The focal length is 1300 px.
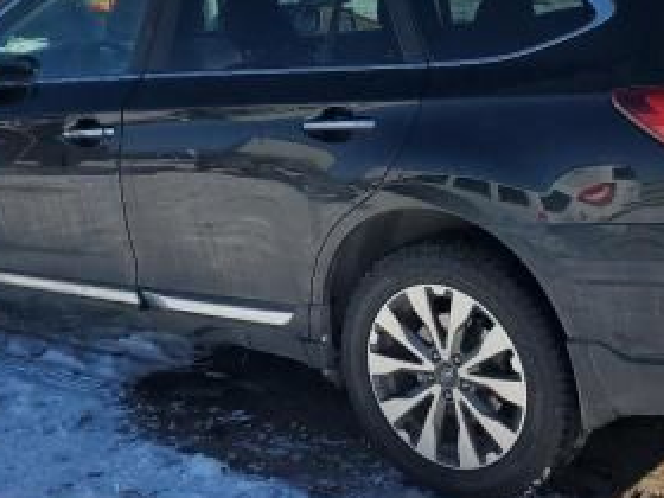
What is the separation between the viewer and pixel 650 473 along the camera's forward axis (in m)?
4.01

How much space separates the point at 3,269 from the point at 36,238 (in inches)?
11.5

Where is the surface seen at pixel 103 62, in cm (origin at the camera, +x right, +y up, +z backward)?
(-83, 68, -477)

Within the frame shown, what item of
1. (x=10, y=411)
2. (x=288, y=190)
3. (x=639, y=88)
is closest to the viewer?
(x=639, y=88)

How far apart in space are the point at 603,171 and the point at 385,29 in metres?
0.91

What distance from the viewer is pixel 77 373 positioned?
5.27 meters

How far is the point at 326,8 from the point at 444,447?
1.42 meters

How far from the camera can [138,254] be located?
466 cm

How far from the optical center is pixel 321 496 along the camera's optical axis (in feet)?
13.3

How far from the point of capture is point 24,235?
5090 mm

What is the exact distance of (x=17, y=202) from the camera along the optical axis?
5062 mm

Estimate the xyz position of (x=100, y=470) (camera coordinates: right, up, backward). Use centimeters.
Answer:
(-76, -73, -438)

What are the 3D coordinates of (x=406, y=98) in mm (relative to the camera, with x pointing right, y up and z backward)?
(220, 442, -3798)

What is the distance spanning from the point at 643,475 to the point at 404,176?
1.21m

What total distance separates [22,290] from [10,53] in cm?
93

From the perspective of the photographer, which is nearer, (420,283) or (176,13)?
(420,283)

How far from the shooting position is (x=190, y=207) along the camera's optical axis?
442 centimetres

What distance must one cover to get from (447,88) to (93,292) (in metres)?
1.78

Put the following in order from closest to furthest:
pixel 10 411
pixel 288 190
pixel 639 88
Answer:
pixel 639 88
pixel 288 190
pixel 10 411

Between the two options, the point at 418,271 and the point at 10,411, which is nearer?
the point at 418,271

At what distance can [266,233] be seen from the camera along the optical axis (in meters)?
4.20

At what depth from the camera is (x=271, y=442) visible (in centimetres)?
447
